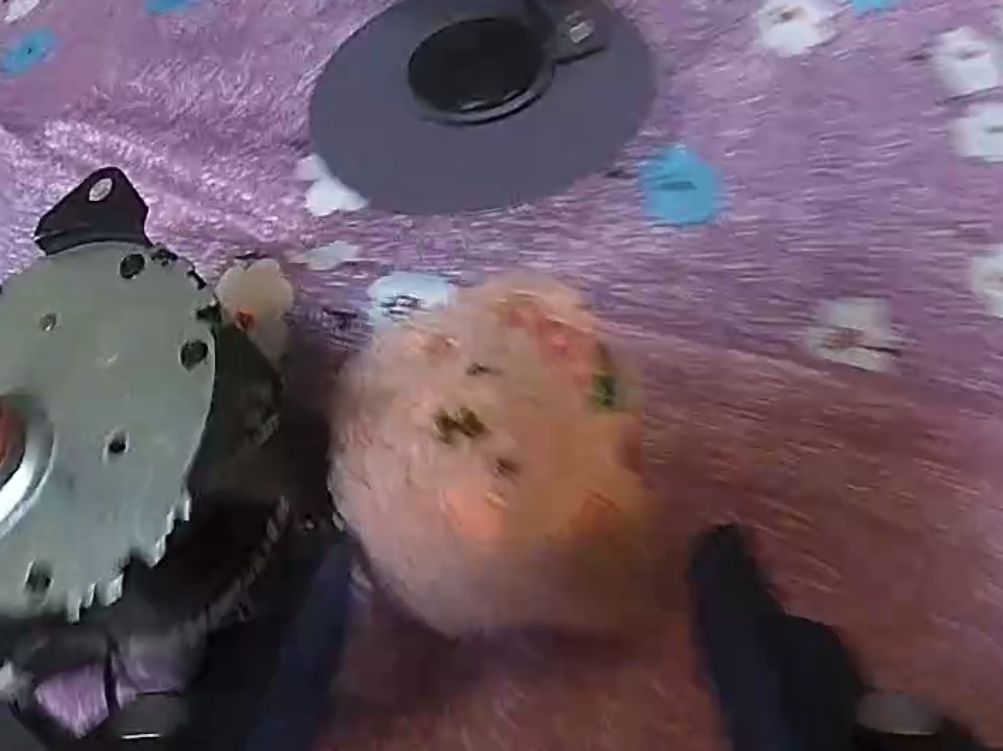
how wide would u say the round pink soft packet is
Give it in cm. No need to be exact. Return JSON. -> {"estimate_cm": 4}
